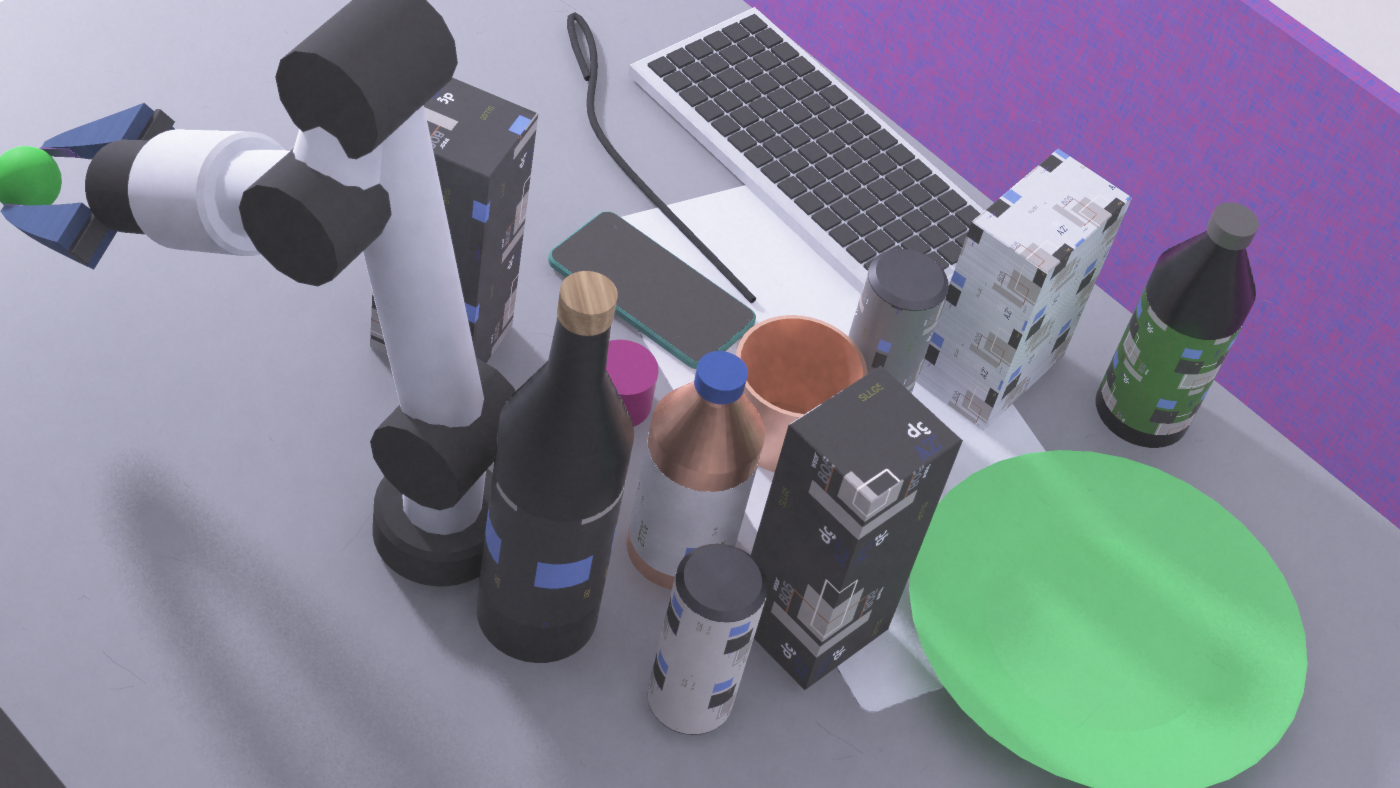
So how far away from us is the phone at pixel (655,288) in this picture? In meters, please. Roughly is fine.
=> 1.5 meters
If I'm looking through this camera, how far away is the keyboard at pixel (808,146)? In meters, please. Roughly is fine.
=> 1.6 meters
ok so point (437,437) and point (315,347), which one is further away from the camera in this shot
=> point (315,347)
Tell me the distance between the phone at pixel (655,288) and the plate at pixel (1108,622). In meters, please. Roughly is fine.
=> 0.4 meters
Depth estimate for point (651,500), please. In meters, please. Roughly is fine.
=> 1.3 meters
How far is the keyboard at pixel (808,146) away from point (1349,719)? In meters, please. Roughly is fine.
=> 0.6 meters
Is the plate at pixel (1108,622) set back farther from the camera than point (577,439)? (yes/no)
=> yes
